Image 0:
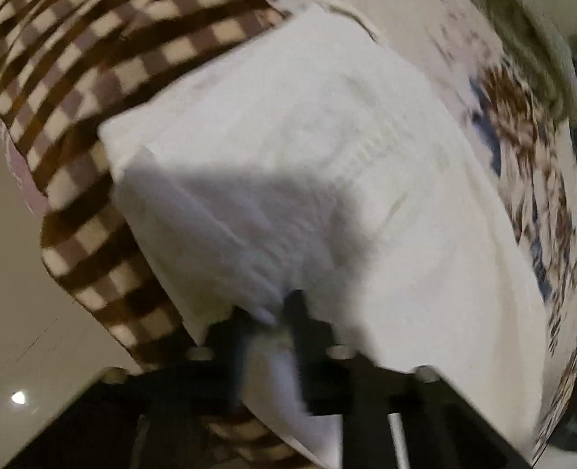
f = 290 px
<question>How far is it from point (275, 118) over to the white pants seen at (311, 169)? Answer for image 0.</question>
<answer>~3.0 cm</answer>
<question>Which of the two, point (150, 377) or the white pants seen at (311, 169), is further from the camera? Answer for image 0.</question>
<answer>the white pants seen at (311, 169)</answer>
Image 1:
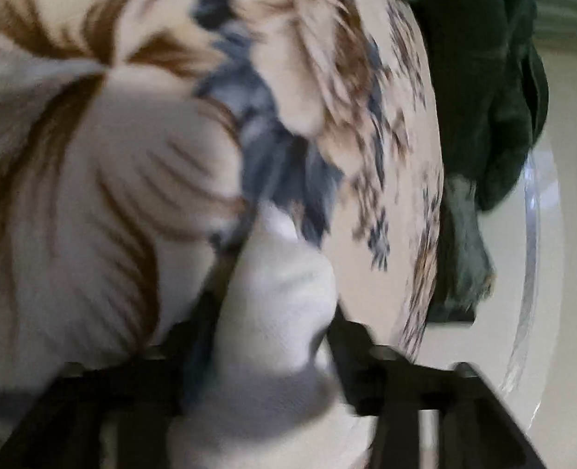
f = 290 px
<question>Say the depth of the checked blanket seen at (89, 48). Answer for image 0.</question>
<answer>~10.8 cm</answer>
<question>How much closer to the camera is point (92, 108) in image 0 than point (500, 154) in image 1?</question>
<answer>54.8 cm</answer>
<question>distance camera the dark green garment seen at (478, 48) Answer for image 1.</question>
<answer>~38.8 cm</answer>
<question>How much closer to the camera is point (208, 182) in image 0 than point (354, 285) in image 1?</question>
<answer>7.9 cm</answer>
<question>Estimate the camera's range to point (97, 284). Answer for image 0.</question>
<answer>~11.7 cm</answer>
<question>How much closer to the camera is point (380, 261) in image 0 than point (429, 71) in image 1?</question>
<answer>36.2 cm</answer>
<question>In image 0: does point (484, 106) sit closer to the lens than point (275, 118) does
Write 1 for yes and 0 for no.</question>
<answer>0</answer>
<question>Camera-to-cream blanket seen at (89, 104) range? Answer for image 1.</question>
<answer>~5.2 cm</answer>
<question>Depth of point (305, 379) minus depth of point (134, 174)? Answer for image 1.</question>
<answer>~2.6 cm</answer>
